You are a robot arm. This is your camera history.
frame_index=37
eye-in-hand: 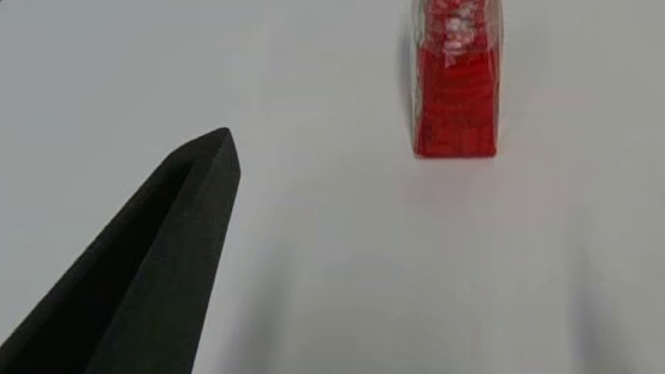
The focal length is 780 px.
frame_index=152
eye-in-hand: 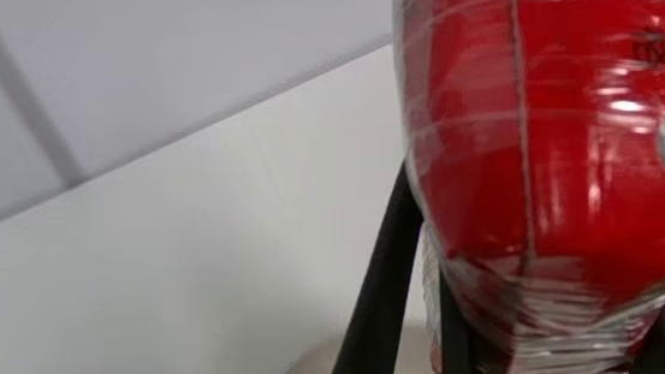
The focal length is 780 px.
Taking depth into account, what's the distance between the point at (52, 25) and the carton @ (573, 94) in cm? 42.4 cm
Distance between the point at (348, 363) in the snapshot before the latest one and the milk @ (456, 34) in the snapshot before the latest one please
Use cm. 12.0 cm
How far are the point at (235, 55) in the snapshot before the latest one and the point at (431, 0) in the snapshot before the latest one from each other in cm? 14.1 cm
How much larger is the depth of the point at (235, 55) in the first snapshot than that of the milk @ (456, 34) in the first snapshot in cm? 11.3 cm
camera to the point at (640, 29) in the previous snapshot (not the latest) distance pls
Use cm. 37.7 cm
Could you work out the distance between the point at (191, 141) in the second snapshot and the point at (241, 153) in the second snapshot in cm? 3.7 cm
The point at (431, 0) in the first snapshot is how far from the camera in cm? 27.0 cm
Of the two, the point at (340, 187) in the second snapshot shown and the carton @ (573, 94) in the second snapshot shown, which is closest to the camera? The carton @ (573, 94) in the second snapshot shown
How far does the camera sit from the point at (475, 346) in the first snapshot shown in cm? 24.1 cm
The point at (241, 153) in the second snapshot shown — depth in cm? 50.8 cm
